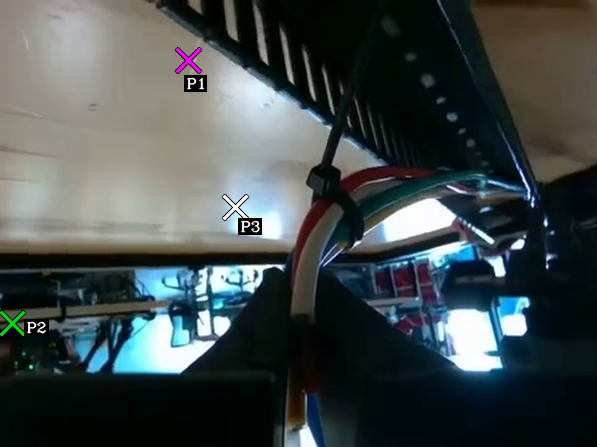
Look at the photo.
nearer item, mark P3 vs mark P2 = mark P3
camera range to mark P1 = 15.4 centimeters
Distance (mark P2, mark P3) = 242.7 centimeters
